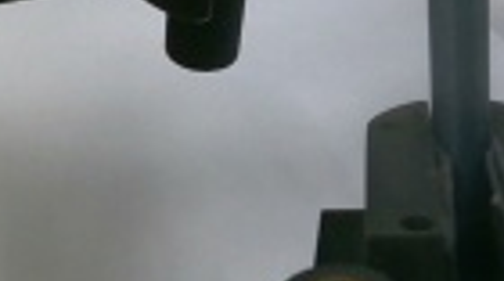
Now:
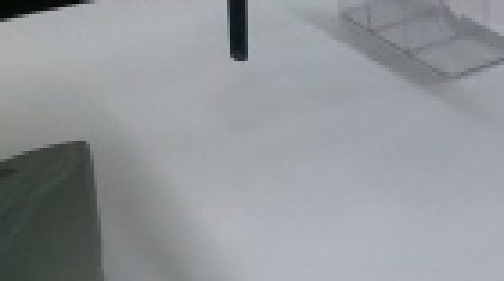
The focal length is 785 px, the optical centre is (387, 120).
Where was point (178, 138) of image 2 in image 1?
[312, 165]
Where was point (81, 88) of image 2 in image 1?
[210, 77]
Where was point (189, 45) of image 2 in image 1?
[334, 29]
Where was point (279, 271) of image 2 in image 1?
out of view
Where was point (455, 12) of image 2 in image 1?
out of view
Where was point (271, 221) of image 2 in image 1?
out of view
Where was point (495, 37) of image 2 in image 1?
out of view
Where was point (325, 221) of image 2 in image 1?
out of view
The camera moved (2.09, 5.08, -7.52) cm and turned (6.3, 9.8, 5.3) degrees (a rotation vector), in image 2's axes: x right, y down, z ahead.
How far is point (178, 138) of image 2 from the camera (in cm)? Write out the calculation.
Same point in image 1: (312, 165)
Lens distortion: small
Without the rotation = (312, 165) rotated by (-6.3, -9.8, -5.3) degrees = (180, 269)
Shift in y = 269 − 138 = 131 px
Pixels from centre = 269 − 120 = 149 px
Depth = (focal length × move down − pixels from centre × move ahead) ÷ shift = (785 × 5.08 − 149 × (-7.52)) ÷ 131 = (3987.8 − (-1120.48)) ÷ 131 = 5108.28 ÷ 131 = 39.0 cm
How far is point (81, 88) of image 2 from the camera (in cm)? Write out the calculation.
Same point in image 1: (210, 77)
Lens distortion: small
Without the rotation = (210, 77) rotated by (-6.3, -9.8, -5.3) degrees = (62, 187)
Shift in y = 187 − 88 = 99 px
Pixels from centre = 187 − 120 = 67 px
Depth = (focal length × move down − pixels from centre × move ahead) ÷ shift = (785 × 5.08 − 67 × (-7.52)) ÷ 99 = (3987.8 − (-503.84)) ÷ 99 = 4491.64 ÷ 99 = 45.4 cm
